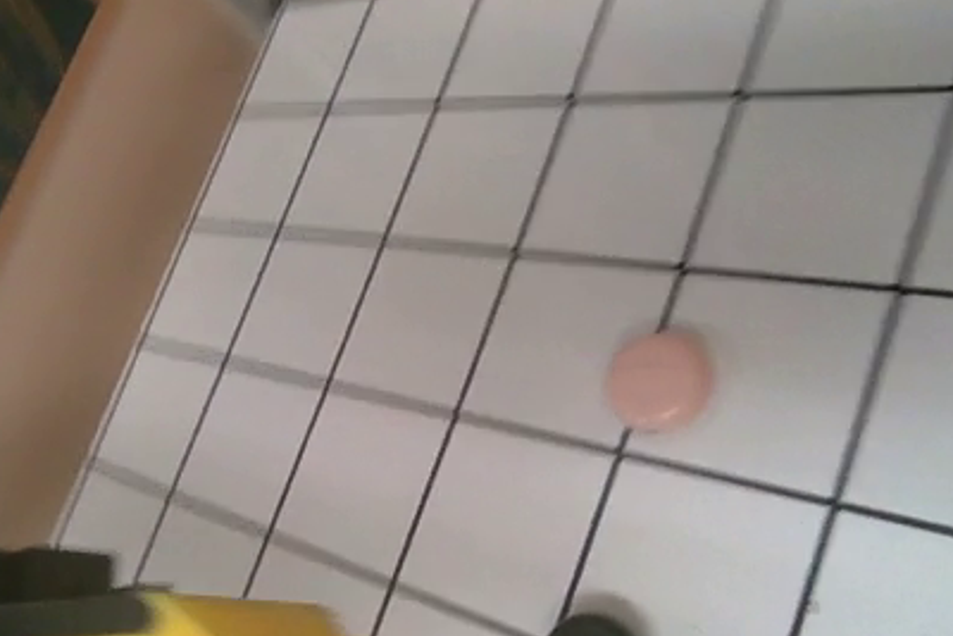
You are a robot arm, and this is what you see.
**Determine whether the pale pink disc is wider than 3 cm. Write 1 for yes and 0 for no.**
1

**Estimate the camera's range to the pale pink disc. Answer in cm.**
44.2 cm

